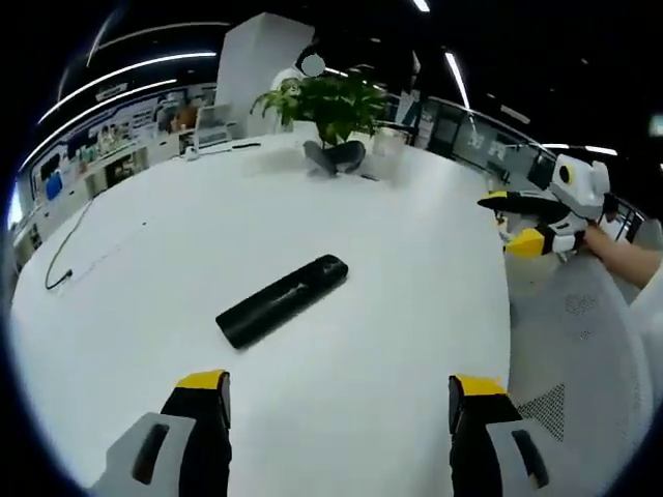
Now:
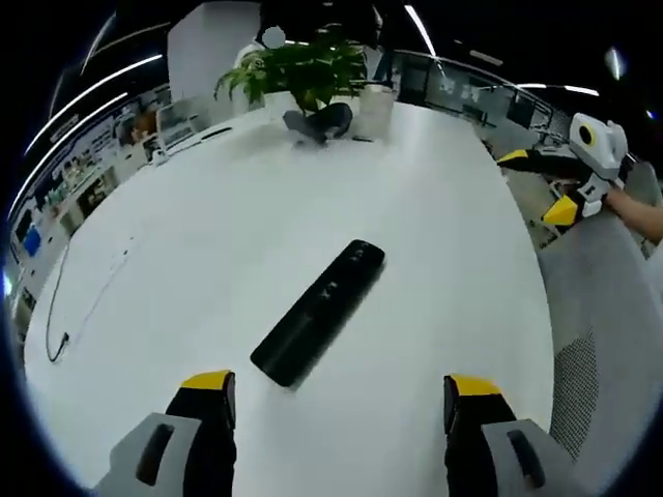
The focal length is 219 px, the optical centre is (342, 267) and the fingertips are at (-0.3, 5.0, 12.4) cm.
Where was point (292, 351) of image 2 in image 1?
[252, 327]
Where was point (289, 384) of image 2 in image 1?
[238, 347]
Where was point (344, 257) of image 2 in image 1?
[315, 266]
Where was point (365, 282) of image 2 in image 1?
[324, 288]
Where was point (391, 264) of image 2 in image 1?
[352, 279]
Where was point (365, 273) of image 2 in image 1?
[327, 281]
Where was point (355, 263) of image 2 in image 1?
[325, 274]
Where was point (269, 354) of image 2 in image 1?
[233, 321]
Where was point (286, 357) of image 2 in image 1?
[246, 329]
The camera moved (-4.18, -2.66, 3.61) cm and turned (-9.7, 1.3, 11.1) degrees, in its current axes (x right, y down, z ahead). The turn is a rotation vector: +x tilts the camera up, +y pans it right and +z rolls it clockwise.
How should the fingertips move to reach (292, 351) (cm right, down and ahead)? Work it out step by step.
In image 1: (252, 327)
Lens distortion: small
With the camera's turn undone = (252, 327) rotated by (9.7, -1.3, -11.1) degrees = (259, 305)
Disparity in y = 305 - 351 = -46 px
Pixels from centre = 305 - 267 = 38 px
Depth = (focal length * move down - pixels from centre * move ahead) / disparity = (219 * (-2.66) - 38 * 3.61) / (-46) = (-582.54 - 137.18) / (-46) = -719.72 / (-46) = 15.6 cm
Right of the camera: about -3.9 cm
Down from the camera: about 6.5 cm
From the fingertips = (right, down, depth) - fingertips = (-3.9, 6.5, 15.6) - (-0.3, 5.0, 12.4) = (-3.6, 1.5, 3.2) cm
Would closing now pinch that exact spot? no
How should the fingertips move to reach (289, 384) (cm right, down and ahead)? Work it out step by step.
In image 1: (238, 347)
Lens distortion: large, but it mostly cancels out here
With the camera's turn undone = (238, 347) rotated by (9.7, -1.3, -11.1) degrees = (251, 326)
Disparity in y = 326 - 384 = -58 px
Pixels from centre = 326 - 267 = 59 px
Depth = (focal length * move down - pixels from centre * move ahead) / disparity = (219 * (-2.66) - 59 * 3.61) / (-58) = (-582.54 - 212.99) / (-58) = -795.53 / (-58) = 13.7 cm
Right of the camera: about -3.8 cm
Down from the camera: about 8.4 cm
From the fingertips = (right, down, depth) - fingertips = (-3.8, 8.4, 13.7) - (-0.3, 5.0, 12.4) = (-3.5, 3.4, 1.3) cm
Would closing now pinch that exact spot? no
